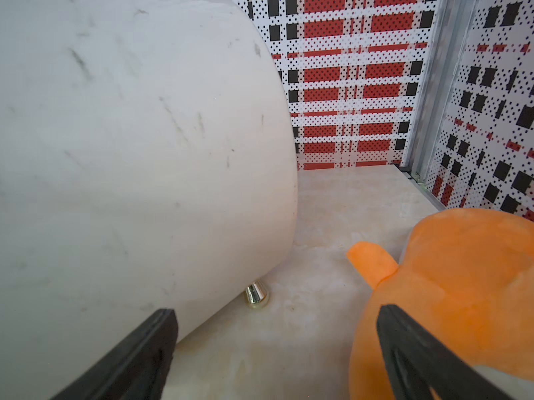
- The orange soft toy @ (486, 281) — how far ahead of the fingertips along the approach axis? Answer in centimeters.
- The orange soft toy @ (486, 281): 4.8 cm.
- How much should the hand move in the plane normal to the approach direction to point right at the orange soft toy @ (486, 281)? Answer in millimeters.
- Move 139 mm right and 25 mm down.
